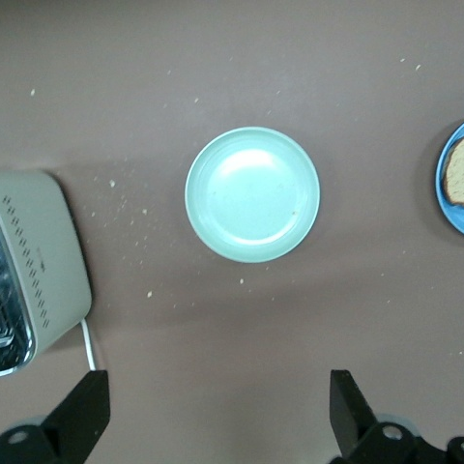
**If this image were projected onto a see-through screen, is the toaster at (11, 282) on the right or left for viewers behind the screen?**
Right.

**Would at least one of these be false in the camera view: 'the toaster at (11, 282) is left of the gripper', 'the gripper is right of the toaster at (11, 282)'?**
No.

